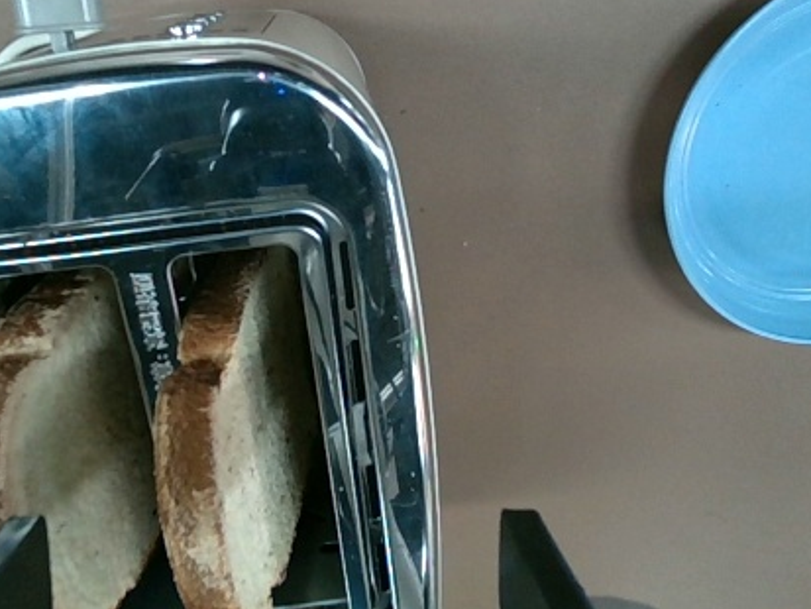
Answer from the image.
- If this photo were rotated 90 degrees counterclockwise, would the toaster end up nearer the bottom or top?
- bottom
- For someone standing behind the camera and looking the same way, is the toaster to their right or left?
- left
